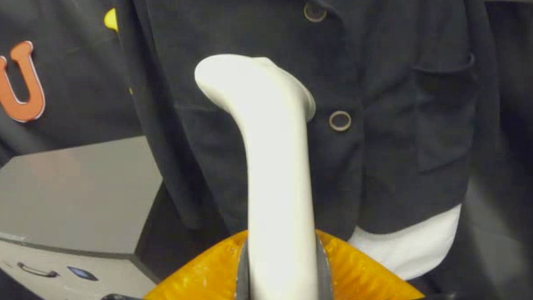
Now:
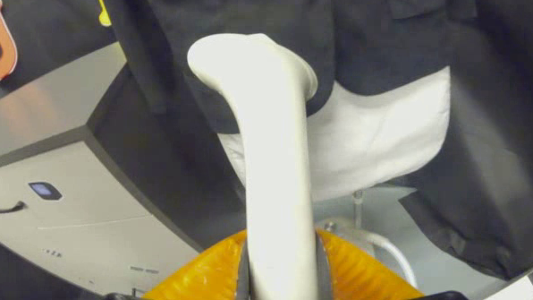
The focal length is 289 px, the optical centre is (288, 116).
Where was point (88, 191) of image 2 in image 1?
[125, 287]
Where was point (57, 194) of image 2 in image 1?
[94, 278]
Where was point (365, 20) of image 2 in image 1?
[392, 174]
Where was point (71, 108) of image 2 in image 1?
[111, 221]
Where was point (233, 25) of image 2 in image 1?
hidden
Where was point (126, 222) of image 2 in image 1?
out of view
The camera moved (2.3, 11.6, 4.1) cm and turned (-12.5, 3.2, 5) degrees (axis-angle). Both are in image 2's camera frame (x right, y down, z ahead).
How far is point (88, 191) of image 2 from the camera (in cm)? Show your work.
Match in image 1: (125, 287)
Lens distortion: too large to triangulate
Estimated depth ≈ 26.7 cm
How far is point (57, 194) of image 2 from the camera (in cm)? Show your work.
Match in image 1: (94, 278)
Lens distortion: too large to triangulate
Estimated depth ≈ 26.1 cm
